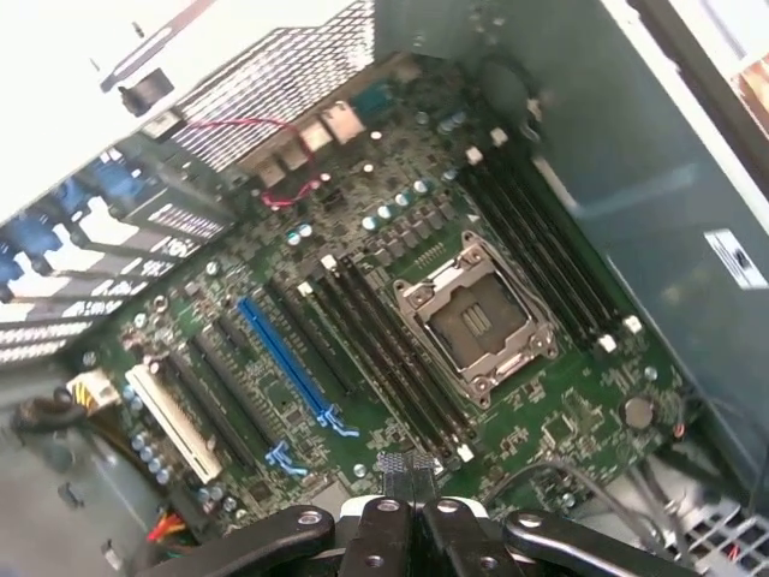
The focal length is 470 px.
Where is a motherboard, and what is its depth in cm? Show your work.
Pixel: (417, 305)
Endpoints: (161, 487), (573, 221)
Apparent span = sqrt((573 - 161)**2 + (487 - 221)**2) = 490 px
Physical span ~ 32.9 cm
Depth = focal length * physical span / apparent span = 470 * 32.9 / 490 = 31.6 cm
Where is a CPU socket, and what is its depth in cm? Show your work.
Pixel: (478, 317)
Endpoints: (439, 267), (518, 369)
Apparent span = sqrt((518 - 439)**2 + (369 - 267)**2) = 129 px
Physical span ~ 8.6 cm
Depth = focal length * physical span / apparent span = 470 * 8.6 / 129 = 31.3 cm
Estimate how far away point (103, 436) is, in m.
0.305
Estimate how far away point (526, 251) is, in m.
0.320
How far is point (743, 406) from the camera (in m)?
0.283
